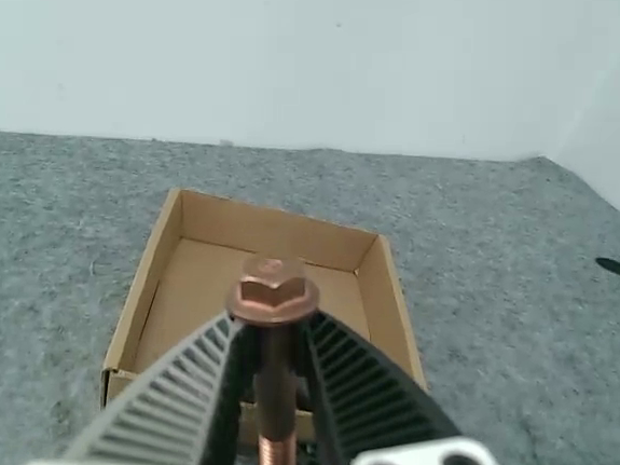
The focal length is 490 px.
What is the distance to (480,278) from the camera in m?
0.485

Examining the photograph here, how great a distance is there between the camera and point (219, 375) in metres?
0.097

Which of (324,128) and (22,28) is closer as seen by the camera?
(22,28)

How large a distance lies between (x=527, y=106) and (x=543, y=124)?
0.057m

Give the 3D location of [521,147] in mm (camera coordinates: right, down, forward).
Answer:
(340, -137, 785)

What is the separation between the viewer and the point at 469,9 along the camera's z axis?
59.3cm

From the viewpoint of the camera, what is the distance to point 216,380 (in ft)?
0.312

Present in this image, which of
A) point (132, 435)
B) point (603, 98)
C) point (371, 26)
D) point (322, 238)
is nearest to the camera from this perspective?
point (132, 435)

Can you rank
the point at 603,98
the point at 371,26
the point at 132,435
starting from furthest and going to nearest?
the point at 603,98 → the point at 371,26 → the point at 132,435

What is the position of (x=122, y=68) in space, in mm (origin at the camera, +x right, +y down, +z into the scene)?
(-190, -165, 501)

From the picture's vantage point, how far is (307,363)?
11.2cm

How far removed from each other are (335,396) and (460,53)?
2.066 ft

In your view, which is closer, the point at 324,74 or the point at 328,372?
the point at 328,372

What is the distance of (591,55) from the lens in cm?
71.4

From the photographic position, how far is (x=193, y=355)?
10.5 centimetres

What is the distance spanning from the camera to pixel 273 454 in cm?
14.5

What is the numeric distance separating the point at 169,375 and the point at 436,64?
618mm

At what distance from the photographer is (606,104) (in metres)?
0.765

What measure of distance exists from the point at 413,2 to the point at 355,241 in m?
0.308

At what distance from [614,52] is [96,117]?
721 mm

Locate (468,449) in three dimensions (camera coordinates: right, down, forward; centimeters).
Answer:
(2.4, 3.3, 7.4)

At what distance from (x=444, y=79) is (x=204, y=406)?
0.644 meters

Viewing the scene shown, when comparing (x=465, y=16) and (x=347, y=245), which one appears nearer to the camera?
(x=347, y=245)
